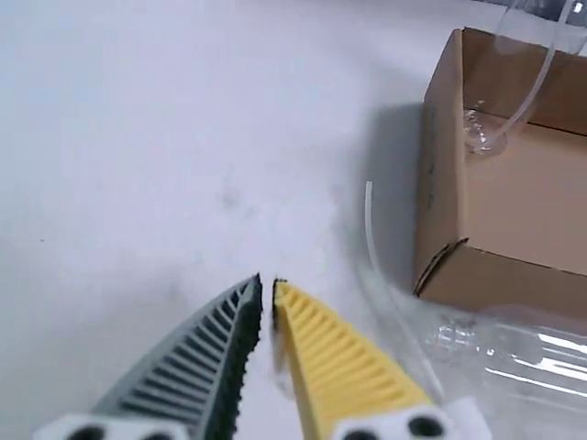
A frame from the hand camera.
whats closer to the camera the spot at (521, 378) or the spot at (9, 93) Answer: The spot at (521, 378)
whats closer to the camera the spot at (504, 45) or the spot at (233, 222) Answer: The spot at (233, 222)
whats closer to the camera the spot at (16, 51) or the spot at (66, 396) Answer: The spot at (66, 396)
need distance the spot at (9, 93) to the spot at (521, 378)
I need it in cm. Answer: 33.3 centimetres
Depth estimate for the spot at (345, 177), please. I need it in cm. Answer: 23.7 centimetres
